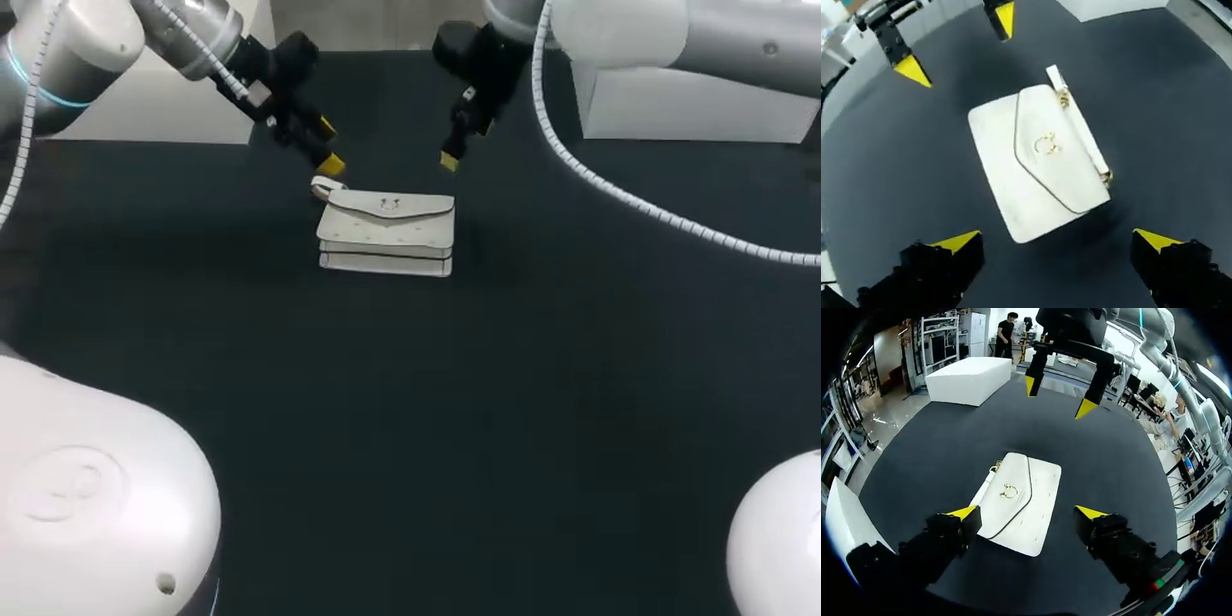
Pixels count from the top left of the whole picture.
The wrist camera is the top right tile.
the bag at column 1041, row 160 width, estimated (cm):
13.0
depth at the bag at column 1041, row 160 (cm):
25.6
